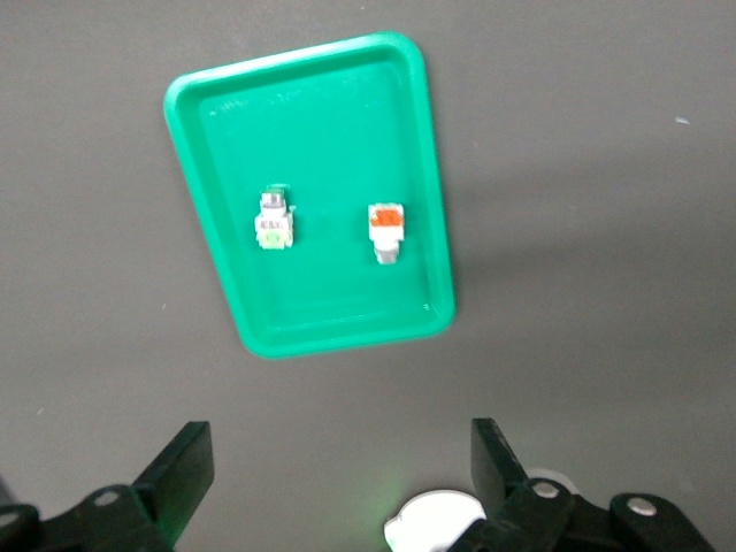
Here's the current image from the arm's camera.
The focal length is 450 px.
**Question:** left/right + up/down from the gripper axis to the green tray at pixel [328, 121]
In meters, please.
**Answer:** left by 0.037 meters, then up by 0.205 meters

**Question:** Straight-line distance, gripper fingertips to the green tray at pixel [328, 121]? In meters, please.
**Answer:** 0.392 meters

